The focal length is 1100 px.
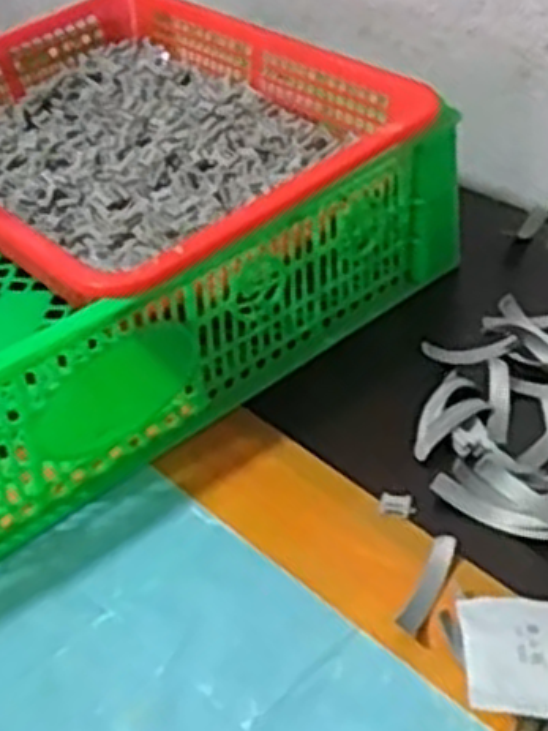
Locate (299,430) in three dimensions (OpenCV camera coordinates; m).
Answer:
(0.012, 0.030, 0.538)

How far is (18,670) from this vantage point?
1.462ft

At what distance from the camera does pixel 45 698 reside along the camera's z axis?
438 millimetres

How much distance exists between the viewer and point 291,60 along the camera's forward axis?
0.635 metres

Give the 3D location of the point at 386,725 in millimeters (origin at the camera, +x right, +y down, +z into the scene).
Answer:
(40, 128, 419)

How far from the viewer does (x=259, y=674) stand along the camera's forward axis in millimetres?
436

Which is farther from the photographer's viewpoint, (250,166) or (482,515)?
(250,166)

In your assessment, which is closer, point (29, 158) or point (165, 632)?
point (165, 632)

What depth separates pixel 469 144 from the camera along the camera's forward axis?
0.709 m

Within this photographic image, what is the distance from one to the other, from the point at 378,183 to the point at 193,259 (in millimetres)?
134

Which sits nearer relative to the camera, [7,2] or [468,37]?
[468,37]

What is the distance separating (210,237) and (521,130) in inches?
11.10

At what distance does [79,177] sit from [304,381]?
7.79 inches

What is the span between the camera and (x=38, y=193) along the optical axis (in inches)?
24.91

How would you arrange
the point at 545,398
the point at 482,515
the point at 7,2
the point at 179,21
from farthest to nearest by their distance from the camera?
1. the point at 7,2
2. the point at 179,21
3. the point at 545,398
4. the point at 482,515

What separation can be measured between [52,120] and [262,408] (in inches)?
10.41

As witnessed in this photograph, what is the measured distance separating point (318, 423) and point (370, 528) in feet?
0.217

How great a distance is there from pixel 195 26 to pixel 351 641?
0.430 meters

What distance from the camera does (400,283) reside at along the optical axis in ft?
2.050

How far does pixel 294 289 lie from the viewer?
0.566m

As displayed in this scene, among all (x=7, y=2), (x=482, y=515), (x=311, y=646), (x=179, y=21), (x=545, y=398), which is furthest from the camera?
(x=7, y=2)

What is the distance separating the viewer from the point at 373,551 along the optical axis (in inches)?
19.02

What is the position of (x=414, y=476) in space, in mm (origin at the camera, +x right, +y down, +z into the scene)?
(64, 49, 510)
